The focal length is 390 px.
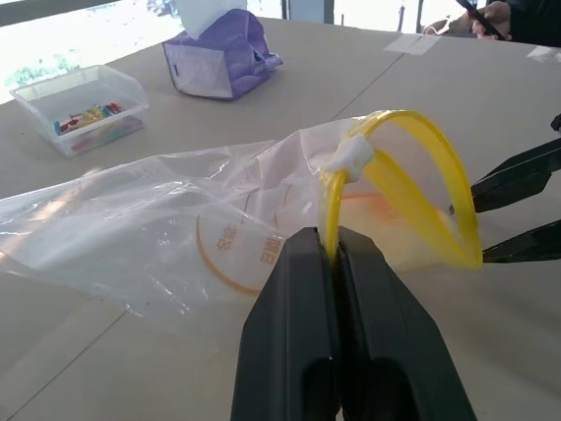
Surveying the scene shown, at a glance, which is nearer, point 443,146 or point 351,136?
point 351,136

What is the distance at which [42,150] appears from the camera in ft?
1.286

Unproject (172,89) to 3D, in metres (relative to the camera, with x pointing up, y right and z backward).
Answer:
(0.157, -0.140, -0.499)

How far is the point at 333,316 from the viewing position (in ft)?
0.212

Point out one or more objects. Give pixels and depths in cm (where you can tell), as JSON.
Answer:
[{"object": "clear plastic bag", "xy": [150, 226]}, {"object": "phone", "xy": [478, 16], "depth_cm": 77.6}]

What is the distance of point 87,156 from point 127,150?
0.127 ft

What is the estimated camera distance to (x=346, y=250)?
7.9 centimetres

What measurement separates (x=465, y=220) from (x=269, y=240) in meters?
0.080

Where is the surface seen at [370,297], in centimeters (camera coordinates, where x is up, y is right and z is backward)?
(-1.5, 1.6, -6.7)

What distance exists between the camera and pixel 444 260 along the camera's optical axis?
165 mm

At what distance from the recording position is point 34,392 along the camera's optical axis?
0.180 meters

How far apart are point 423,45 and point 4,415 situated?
1.996ft

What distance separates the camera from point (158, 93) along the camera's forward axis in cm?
48.8

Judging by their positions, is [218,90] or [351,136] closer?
[351,136]

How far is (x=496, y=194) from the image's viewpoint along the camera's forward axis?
0.687 ft

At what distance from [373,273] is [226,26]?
436mm

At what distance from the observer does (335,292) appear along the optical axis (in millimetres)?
75

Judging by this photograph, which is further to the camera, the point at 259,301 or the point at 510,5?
the point at 510,5
